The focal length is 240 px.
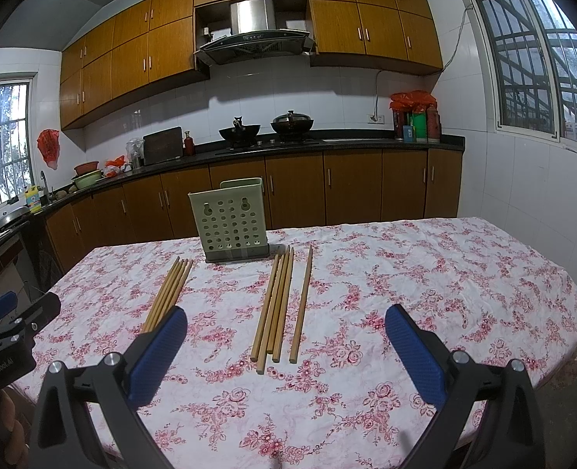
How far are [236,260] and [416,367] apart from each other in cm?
41.9

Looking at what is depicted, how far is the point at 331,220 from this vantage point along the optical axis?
1.685 metres

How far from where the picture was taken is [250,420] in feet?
0.565

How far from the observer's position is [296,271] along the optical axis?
411mm

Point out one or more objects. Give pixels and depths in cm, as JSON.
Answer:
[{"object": "white wall tiles", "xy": [250, 101], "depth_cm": 184.4}, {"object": "floral tablecloth", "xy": [405, 280], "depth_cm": 35.2}, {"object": "green utensil holder", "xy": [233, 222], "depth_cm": 43.2}]

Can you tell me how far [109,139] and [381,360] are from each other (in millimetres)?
2838

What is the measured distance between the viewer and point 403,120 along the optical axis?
178.5cm

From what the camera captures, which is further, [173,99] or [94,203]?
[173,99]

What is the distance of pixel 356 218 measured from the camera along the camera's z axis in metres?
1.684

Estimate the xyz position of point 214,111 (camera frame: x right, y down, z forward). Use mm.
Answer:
(-653, -1102, 1860)

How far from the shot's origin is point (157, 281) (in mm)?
403

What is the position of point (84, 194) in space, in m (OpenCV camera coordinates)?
(-1.707, -0.355, 1.438)

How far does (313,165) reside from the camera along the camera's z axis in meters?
1.531

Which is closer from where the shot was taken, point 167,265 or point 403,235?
point 167,265

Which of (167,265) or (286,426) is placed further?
(167,265)

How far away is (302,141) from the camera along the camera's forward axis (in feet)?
5.474

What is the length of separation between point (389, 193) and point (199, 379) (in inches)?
66.49

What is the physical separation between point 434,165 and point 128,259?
1915mm
